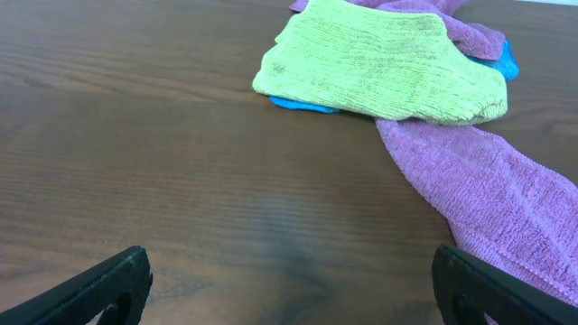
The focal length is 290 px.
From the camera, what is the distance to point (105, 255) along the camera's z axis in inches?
7.97

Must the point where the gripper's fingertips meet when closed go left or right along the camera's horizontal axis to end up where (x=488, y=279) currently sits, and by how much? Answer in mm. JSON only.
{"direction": "right", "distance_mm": 49}

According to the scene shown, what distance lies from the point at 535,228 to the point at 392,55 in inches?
7.23

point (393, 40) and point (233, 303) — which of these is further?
point (393, 40)

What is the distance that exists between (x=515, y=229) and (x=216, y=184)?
23.0 centimetres

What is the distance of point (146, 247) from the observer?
20.8 centimetres

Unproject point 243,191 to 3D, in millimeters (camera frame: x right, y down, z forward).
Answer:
(-35, 25, 242)

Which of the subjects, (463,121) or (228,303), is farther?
(463,121)

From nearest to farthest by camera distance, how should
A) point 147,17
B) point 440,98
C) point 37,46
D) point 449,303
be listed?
point 449,303 → point 440,98 → point 37,46 → point 147,17

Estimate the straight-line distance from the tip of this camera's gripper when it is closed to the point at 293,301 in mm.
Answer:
114

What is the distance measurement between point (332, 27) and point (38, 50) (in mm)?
340

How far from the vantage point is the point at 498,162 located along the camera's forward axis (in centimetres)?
24.0

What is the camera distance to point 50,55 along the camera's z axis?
33.3 centimetres

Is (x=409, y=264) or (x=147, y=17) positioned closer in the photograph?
(x=409, y=264)

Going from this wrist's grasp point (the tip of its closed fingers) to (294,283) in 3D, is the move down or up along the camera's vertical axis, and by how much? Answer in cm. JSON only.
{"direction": "down", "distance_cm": 4.9}

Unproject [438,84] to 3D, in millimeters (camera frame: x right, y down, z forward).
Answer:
(134, -68, 257)

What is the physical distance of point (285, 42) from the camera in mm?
310

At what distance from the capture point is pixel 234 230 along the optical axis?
22.1cm

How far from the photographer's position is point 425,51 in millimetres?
268

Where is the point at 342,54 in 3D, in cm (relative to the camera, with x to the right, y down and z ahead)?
(5.7, -10.8, 29.7)

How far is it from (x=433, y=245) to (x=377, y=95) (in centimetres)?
13.6

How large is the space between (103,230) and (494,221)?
11.40 inches

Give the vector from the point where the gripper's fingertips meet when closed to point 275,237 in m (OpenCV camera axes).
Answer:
(-0.008, 0.022, 0.124)

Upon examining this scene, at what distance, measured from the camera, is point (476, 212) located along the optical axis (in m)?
0.22

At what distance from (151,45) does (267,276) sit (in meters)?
0.31

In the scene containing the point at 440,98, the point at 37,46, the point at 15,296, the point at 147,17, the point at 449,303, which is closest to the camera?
the point at 449,303

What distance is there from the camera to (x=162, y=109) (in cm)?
29.3
